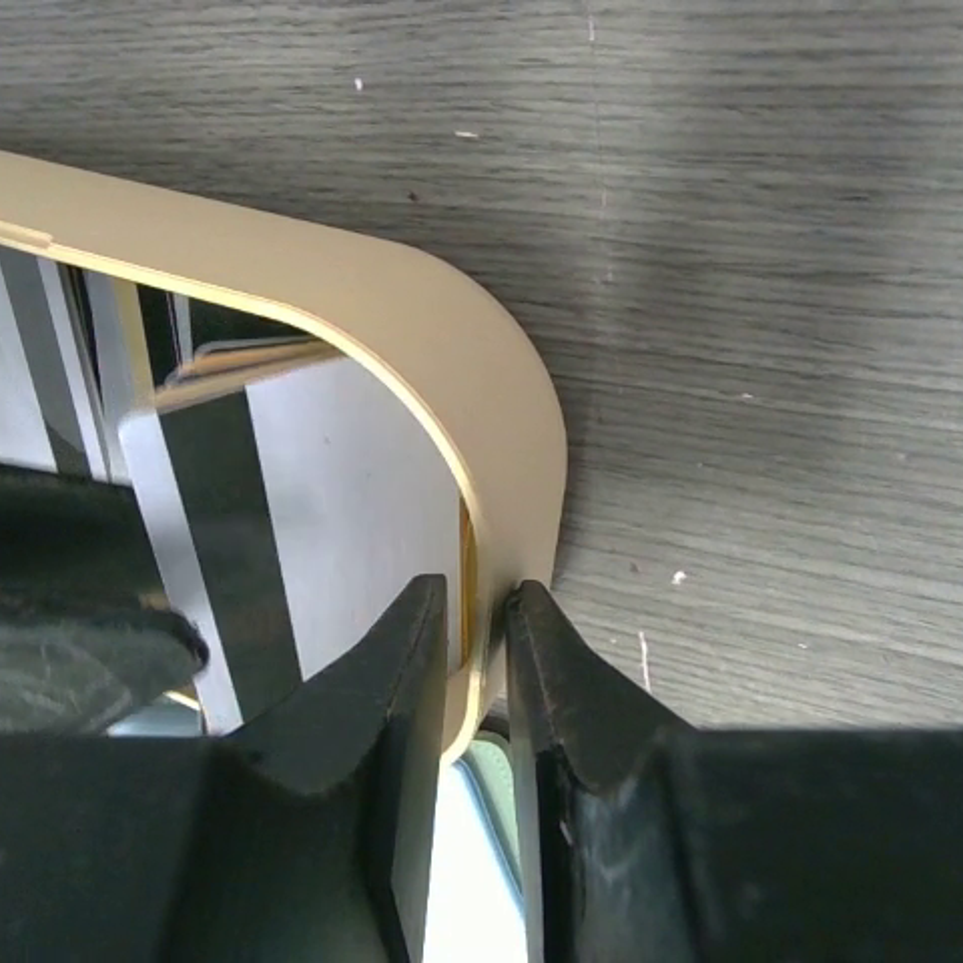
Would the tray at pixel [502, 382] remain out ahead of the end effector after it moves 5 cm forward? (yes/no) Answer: No.
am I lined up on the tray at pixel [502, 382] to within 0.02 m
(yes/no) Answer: No.
